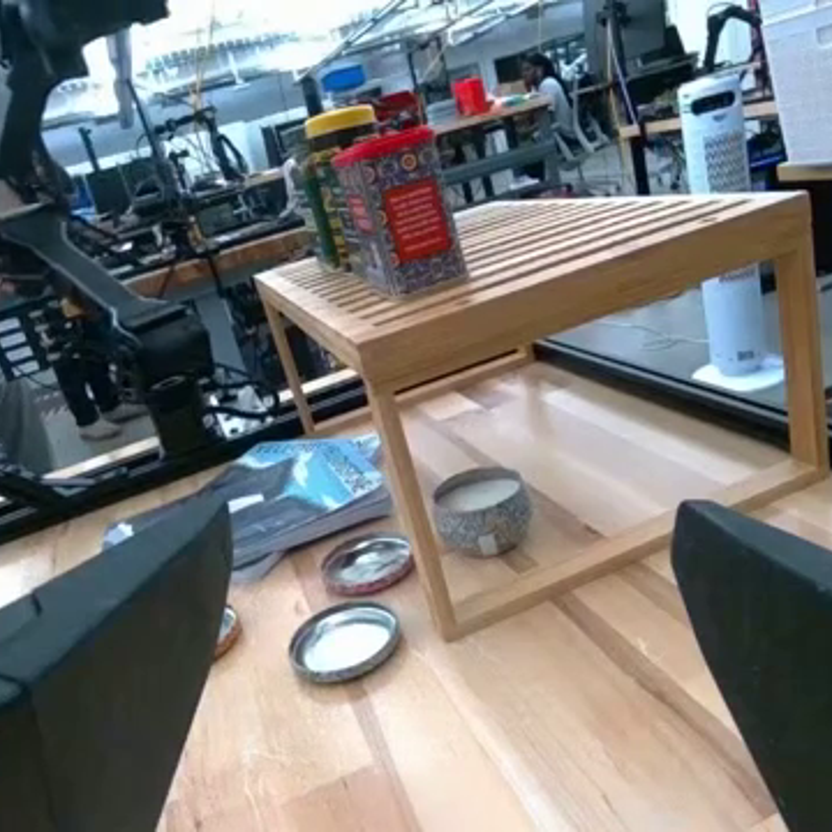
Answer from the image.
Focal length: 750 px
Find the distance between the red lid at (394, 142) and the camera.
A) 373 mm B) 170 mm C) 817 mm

A

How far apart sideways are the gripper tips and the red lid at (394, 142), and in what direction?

Left 8 mm.

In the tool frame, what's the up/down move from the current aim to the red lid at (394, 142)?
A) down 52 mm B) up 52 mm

B

